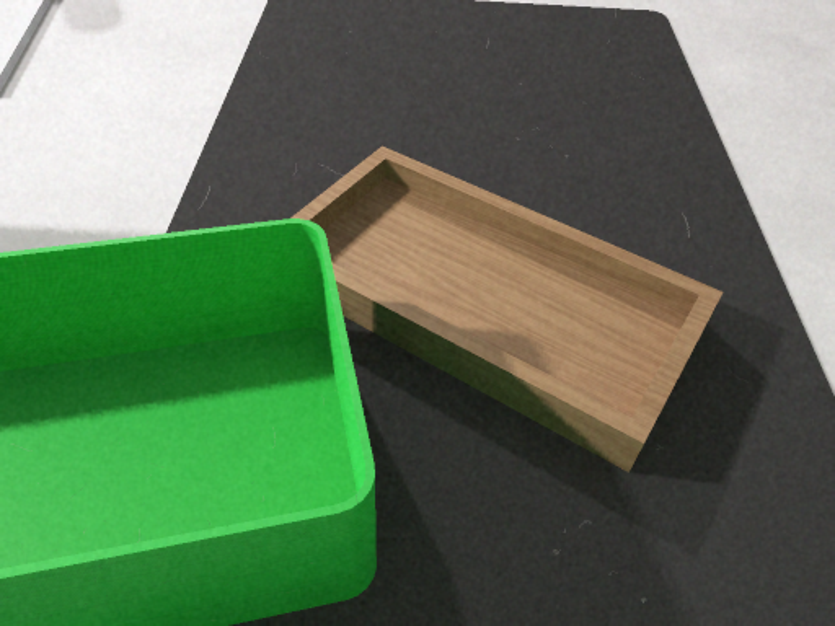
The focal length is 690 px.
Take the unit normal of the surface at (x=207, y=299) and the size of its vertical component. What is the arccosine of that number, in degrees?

Around 90 degrees

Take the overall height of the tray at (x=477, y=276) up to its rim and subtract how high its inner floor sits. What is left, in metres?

Around 0.011 meters

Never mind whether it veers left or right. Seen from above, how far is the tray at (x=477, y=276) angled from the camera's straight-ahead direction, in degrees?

Around 58 degrees

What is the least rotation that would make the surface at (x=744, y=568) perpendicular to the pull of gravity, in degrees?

Around 0 degrees

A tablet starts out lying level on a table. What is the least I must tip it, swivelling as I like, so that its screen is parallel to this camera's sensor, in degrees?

Around 42 degrees

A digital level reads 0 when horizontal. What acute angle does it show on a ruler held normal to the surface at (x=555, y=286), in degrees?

Around 90 degrees

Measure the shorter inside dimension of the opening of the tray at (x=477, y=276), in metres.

Around 0.064 meters

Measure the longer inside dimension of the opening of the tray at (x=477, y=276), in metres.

Around 0.139 meters

